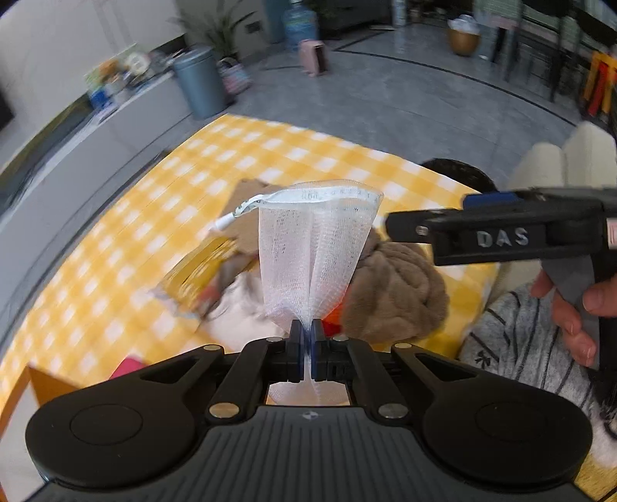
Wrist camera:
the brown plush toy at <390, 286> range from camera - 22.6 cm
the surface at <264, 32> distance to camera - 184.5 cm
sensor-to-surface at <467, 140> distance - 102.3 cm
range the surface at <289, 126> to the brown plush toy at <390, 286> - 37.3 cm
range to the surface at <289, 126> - 47.7 cm
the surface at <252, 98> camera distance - 149.5 cm
